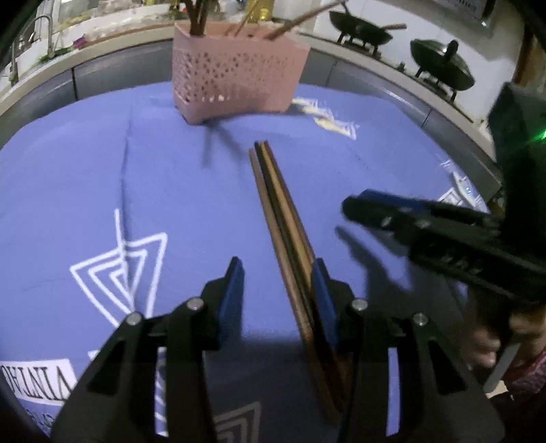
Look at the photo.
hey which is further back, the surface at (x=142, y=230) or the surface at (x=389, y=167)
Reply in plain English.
The more distant is the surface at (x=389, y=167).
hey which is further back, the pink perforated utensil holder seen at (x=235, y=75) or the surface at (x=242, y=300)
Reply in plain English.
The more distant is the pink perforated utensil holder seen at (x=235, y=75).
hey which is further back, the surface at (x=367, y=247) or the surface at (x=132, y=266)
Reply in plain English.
The more distant is the surface at (x=367, y=247).
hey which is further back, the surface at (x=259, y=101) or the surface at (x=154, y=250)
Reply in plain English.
The more distant is the surface at (x=259, y=101).
